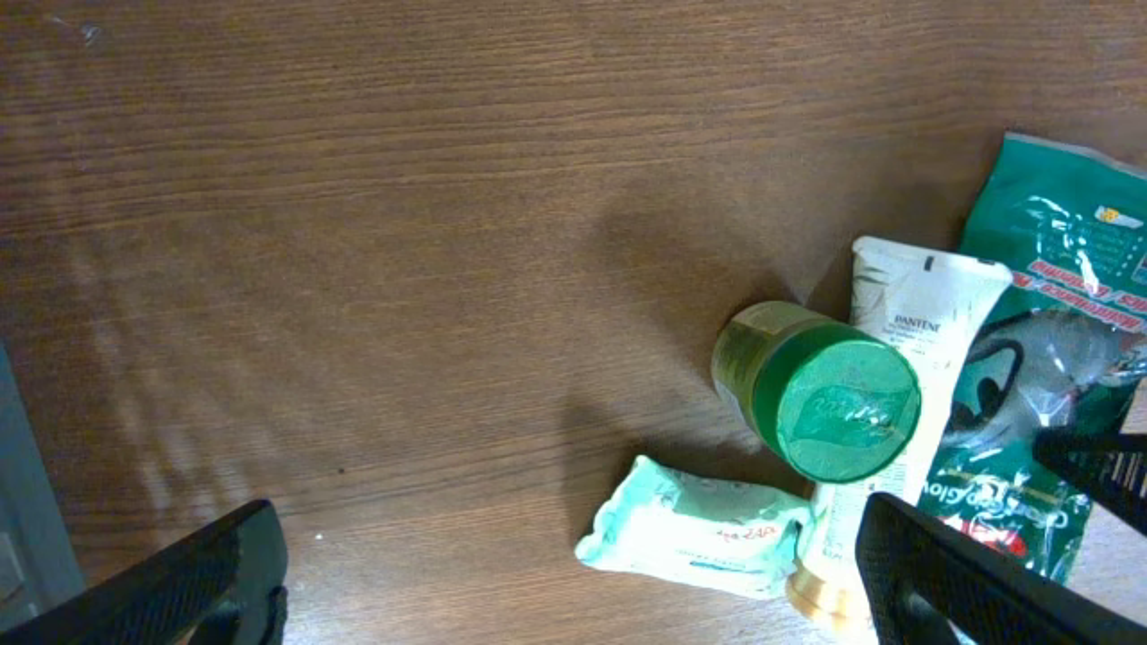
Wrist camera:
What is the true 3D distance from the green packet at (699,531) to the green-lidded jar at (818,386)?
Options: 4 cm | 6 cm | 11 cm
Answer: 11 cm
What size is the green packet at (699,531) along its longest edge?
Options: 11 cm | 31 cm | 22 cm | 16 cm
Answer: 11 cm
What does the green-lidded jar at (818,386) measure across?
Options: 6 cm | 29 cm | 13 cm
Answer: 6 cm
The green packet at (699,531) width?
Options: 12 cm | 24 cm | 3 cm | 6 cm
Answer: 6 cm
Report the longest visible dimension of the green-lidded jar at (818,386).
Options: 6 cm | 10 cm | 4 cm
Answer: 10 cm
Tell me which of the green packet at (699,531) and the green-lidded jar at (818,386) is more distant from the lens.
Options: the green-lidded jar | the green packet
Answer: the green packet
